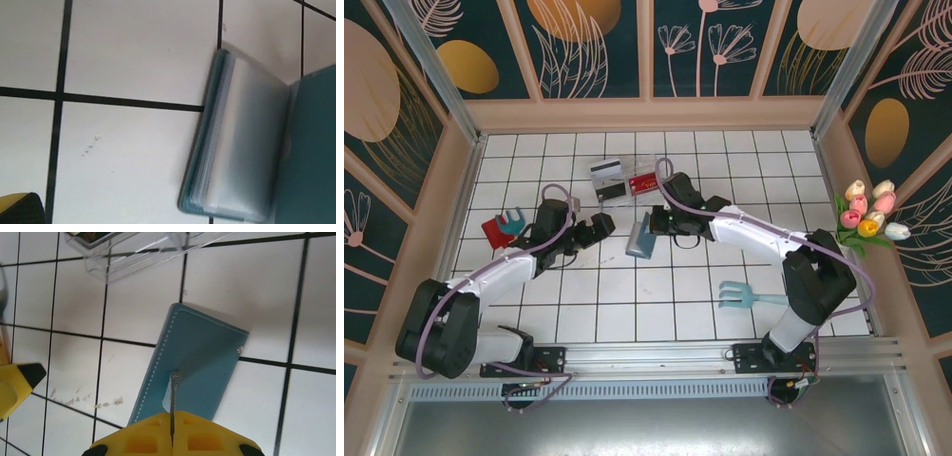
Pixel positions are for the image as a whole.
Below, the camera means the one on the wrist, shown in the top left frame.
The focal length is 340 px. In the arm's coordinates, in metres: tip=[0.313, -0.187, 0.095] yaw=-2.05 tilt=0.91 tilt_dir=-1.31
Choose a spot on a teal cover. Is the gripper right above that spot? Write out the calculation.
Teal cover: at (319, 146)
Spot straight below the gripper: (78, 173)
Offset right in the picture ≈ 0.122 m
Offset up in the picture ≈ 0.009 m
Picture right, in the arm's axes = (cos(yaw), sin(yaw)) = (cos(-2.05), sin(-2.05)) = (-0.461, -0.887)
Picture up, in the arm's axes = (-sin(yaw), cos(yaw)) = (0.887, -0.461)
Move = offset right × picture right + offset up × picture up = 0.122 × (-0.461, -0.887) + 0.009 × (0.887, -0.461) = (-0.048, -0.112) m
Target = tip + move = (0.313, -0.187) + (-0.048, -0.112) = (0.265, -0.299) m
Length of the move = √((-0.048)² + (-0.112)²) = 0.122 m
Lined up (within 0.02 m)? 0.122 ≥ 0.02, so no
